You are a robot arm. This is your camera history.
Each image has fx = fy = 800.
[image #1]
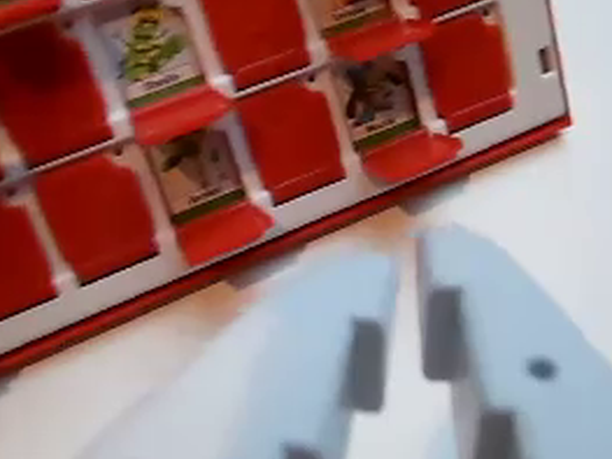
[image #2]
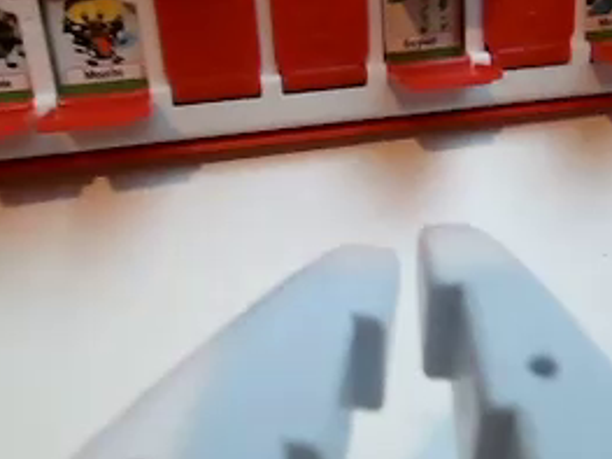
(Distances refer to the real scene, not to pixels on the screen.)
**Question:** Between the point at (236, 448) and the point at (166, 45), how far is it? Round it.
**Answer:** 0.17 metres

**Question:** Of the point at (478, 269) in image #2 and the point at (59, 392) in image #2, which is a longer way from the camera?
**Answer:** The point at (59, 392) in image #2

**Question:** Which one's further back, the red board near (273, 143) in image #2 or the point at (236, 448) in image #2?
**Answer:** The red board near (273, 143) in image #2

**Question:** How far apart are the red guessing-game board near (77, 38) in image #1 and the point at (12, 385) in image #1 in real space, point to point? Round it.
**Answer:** 0.11 metres

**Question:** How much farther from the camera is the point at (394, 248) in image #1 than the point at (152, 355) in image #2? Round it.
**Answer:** 0.05 metres

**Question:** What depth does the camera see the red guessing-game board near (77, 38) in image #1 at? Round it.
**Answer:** 0.22 metres

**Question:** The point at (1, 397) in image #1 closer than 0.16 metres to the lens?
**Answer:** No

